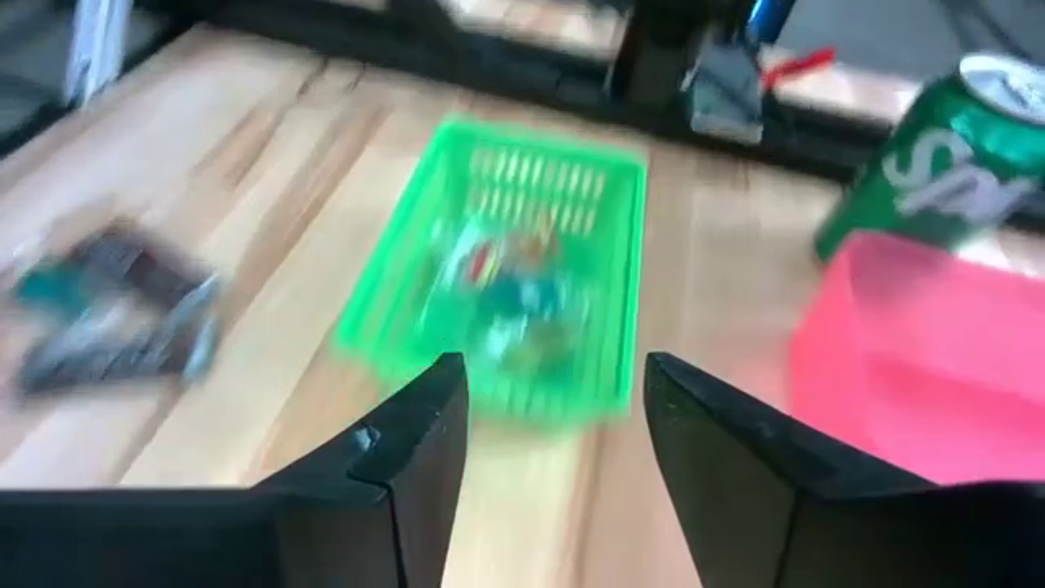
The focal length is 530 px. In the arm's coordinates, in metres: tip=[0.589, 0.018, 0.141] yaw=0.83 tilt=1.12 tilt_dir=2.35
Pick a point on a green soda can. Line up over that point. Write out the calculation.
Green soda can: pixel (964, 147)
Where the gripper would land: (510, 570)
Gap right in the image ≈ 0.190 m
Gap up in the image ≈ 0.148 m
Image right, in the arm's axes = (cos(yaw), sin(yaw)) = (cos(0.83), sin(0.83)) = (0.675, 0.738)
Image up, in the arm's axes = (-sin(yaw), cos(yaw)) = (-0.738, 0.675)
Move = gap right × image right + gap up × image up = 0.190 × (0.675, 0.738) + 0.148 × (-0.738, 0.675) = (0.019, 0.240) m
New position = tip + move = (0.589, 0.018) + (0.019, 0.240) = (0.608, 0.258) m
Distance to move = √(0.019² + 0.240²) = 0.241 m
Already lined up (within 0.02 m)? 0.241 ≥ 0.02, so no
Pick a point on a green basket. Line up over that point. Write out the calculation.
Green basket: pixel (515, 268)
Where the gripper would land: (510, 570)
Gap right in the image ≈ -0.004 m
Gap up in the image ≈ 0.133 m
Image right, in the arm's axes = (cos(yaw), sin(yaw)) = (cos(0.83), sin(0.83)) = (0.675, 0.738)
Image up, in the arm's axes = (-sin(yaw), cos(yaw)) = (-0.738, 0.675)
Move = gap right × image right + gap up × image up = -0.004 × (0.675, 0.738) + 0.133 × (-0.738, 0.675) = (-0.101, 0.087) m
New position = tip + move = (0.589, 0.018) + (-0.101, 0.087) = (0.488, 0.105) m
Distance to move = √((-0.101)² + 0.087²) = 0.133 m
Already lined up (within 0.02 m)? 0.133 ≥ 0.02, so no
